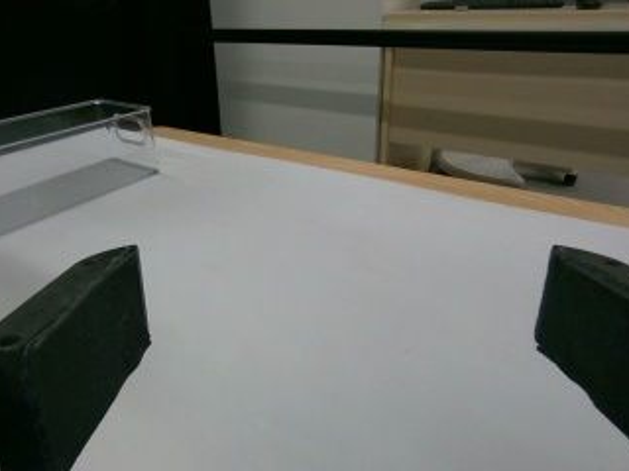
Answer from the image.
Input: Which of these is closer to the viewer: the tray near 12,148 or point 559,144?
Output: Depth-wise, of the tray near 12,148 and point 559,144, the nearer is the tray near 12,148.
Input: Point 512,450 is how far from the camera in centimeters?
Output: Measured from the camera, point 512,450 is 18.5 centimetres away.
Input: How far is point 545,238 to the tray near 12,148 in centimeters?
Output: The vector from point 545,238 to the tray near 12,148 has a length of 44.3 centimetres.
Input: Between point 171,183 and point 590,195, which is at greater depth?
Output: Measured from the camera, the farther of point 171,183 and point 590,195 is point 590,195.
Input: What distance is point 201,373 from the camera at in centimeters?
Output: From where the picture was taken, point 201,373 is about 22.4 centimetres away.
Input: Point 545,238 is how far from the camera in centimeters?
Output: In this image, the depth of point 545,238 is roughly 34.3 centimetres.
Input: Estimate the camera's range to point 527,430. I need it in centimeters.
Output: The distance from the camera to point 527,430 is 19.3 centimetres.
